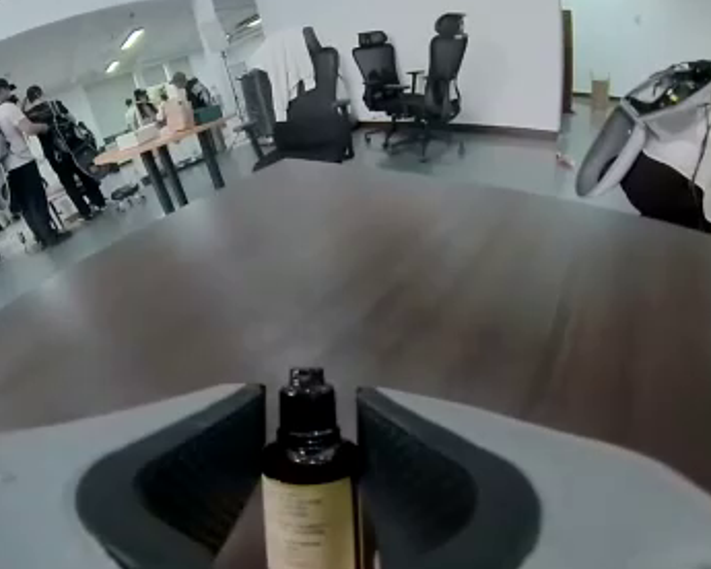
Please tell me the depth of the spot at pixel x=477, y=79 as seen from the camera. 2.52 meters.
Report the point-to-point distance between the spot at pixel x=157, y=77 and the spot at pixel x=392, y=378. 5.40 meters.
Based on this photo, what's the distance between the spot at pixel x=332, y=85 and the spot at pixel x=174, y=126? 0.96 meters.
